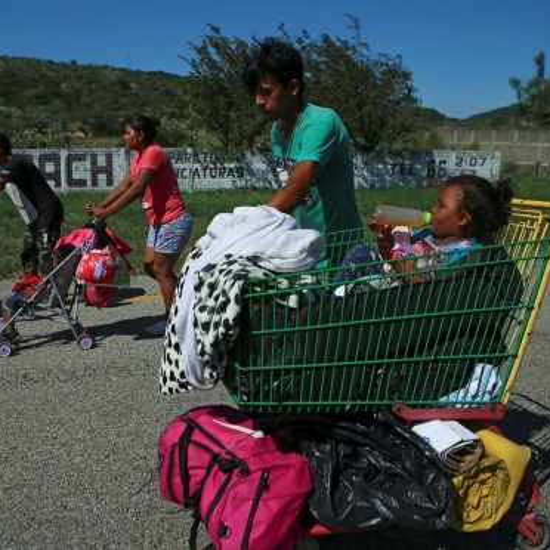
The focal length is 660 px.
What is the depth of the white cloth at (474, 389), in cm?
280.9
